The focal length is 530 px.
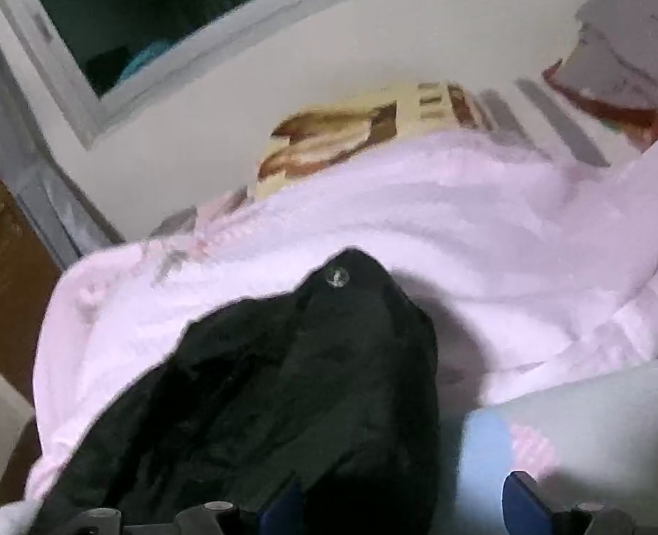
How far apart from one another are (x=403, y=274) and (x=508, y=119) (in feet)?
2.857

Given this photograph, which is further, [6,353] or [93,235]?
[6,353]

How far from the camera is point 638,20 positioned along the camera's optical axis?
866 millimetres

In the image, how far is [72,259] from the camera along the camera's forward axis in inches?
62.05

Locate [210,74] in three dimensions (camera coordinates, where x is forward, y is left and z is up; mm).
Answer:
(1425, 349, 559)

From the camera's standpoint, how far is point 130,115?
58.95 inches

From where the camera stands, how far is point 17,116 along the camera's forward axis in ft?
4.641

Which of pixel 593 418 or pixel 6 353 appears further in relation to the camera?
pixel 6 353

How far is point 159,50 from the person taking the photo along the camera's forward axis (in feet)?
4.734

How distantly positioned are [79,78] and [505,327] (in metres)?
1.621

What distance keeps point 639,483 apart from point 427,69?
1365 millimetres

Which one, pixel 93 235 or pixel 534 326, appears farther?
pixel 93 235

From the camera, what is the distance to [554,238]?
0.376 metres

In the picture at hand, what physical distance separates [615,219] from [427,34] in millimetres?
1089

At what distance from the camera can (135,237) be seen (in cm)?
170.1

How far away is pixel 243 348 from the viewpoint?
290 millimetres

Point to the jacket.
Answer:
(291, 404)

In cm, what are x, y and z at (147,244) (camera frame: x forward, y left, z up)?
(89.2, 31.9, 4.8)
